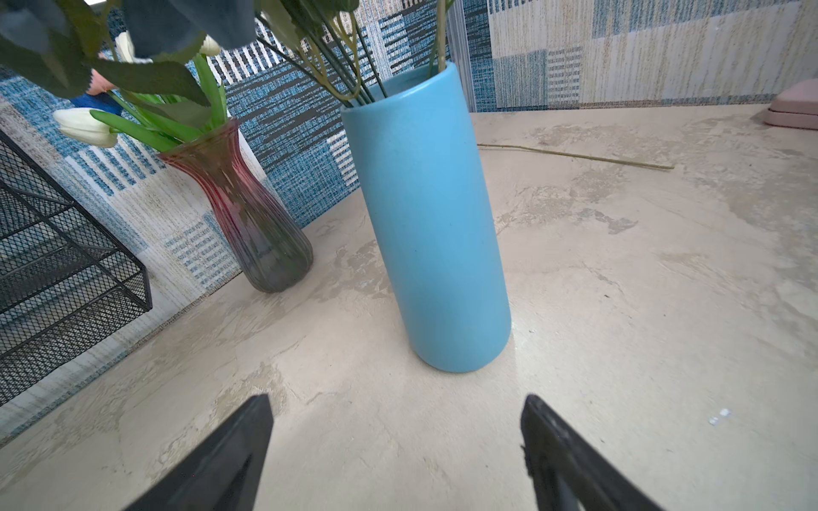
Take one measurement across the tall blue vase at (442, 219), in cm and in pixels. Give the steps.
Actual size ≈ 7.9 cm
Opposite edges: (377, 238), (490, 206)
Size in pixels = √((490 - 377)² + (238 - 206)²) = 117 px
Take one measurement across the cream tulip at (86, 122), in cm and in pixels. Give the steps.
Actual size ≈ 3.1 cm
Opposite edges: (81, 141), (90, 108)
Size in pixels = √((90 - 81)² + (141 - 108)²) = 34 px
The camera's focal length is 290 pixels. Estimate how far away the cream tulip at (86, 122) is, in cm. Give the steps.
Distance from the camera = focal length · actual size / size in pixels = 290 · 3.1 / 34 = 26.4 cm
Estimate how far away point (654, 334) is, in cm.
22.7
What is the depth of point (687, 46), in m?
0.461
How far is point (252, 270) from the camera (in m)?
0.404
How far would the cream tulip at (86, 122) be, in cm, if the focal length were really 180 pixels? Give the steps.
Distance from the camera = focal length · actual size / size in pixels = 180 · 3.1 / 34 = 16.4 cm
